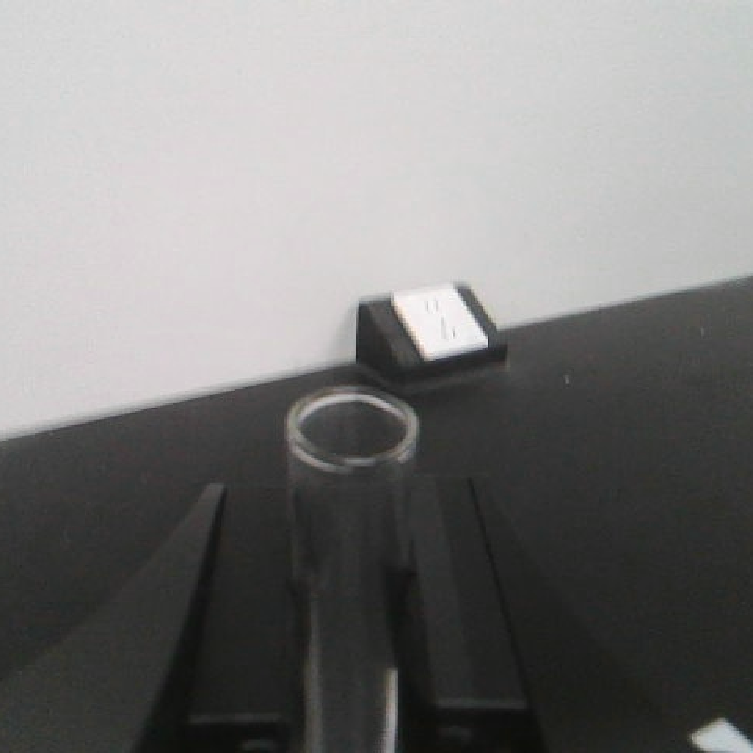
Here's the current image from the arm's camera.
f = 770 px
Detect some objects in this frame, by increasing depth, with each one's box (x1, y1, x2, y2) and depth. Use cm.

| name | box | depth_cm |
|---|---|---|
| clear glass cup | [286, 386, 419, 753] | 10.4 |
| white card | [391, 284, 488, 361] | 83.5 |

